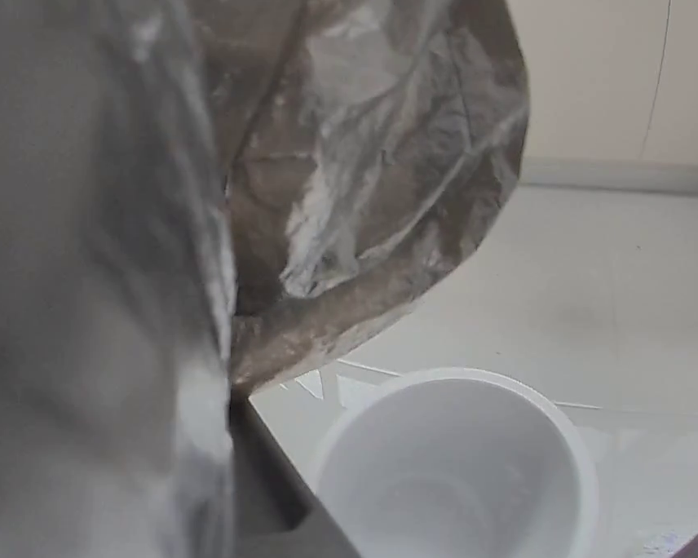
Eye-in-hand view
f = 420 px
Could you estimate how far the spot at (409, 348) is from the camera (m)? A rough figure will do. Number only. 0.70
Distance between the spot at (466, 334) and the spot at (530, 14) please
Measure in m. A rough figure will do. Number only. 0.49
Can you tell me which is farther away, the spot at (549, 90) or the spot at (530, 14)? spot at (549, 90)
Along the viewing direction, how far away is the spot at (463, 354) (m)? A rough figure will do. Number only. 0.69
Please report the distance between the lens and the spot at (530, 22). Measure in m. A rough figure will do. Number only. 0.60
